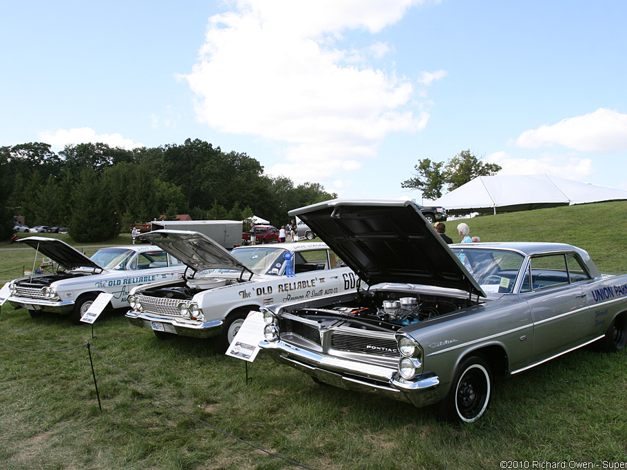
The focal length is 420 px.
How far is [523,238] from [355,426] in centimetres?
1797

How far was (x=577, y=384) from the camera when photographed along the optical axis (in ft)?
13.7

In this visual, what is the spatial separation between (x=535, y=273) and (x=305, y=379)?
3.12 metres

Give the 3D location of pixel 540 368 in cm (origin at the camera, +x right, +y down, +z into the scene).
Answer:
(256, 150, 469)

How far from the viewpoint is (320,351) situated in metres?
3.70

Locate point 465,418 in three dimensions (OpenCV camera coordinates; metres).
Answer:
(1.26, 1.52, 3.44)

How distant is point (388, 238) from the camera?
14.0ft

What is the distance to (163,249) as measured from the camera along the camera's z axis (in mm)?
6553

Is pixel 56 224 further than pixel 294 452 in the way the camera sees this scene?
Yes

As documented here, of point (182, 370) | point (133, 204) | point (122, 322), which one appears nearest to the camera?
point (182, 370)

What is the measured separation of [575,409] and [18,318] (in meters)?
9.55

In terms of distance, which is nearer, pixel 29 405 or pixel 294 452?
pixel 294 452

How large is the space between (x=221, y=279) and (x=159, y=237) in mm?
1167

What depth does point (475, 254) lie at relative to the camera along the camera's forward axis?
4.76 meters

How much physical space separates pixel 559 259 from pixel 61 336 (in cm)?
754

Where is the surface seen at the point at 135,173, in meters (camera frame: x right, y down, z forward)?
(-28.04, -9.62, 65.48)

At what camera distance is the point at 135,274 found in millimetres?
8403

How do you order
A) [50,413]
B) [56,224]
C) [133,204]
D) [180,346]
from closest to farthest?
[50,413] < [180,346] < [133,204] < [56,224]

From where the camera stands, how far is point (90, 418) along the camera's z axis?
12.9 feet

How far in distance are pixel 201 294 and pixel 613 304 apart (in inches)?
198

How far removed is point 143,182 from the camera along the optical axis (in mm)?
53330

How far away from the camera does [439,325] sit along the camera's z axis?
10.9ft
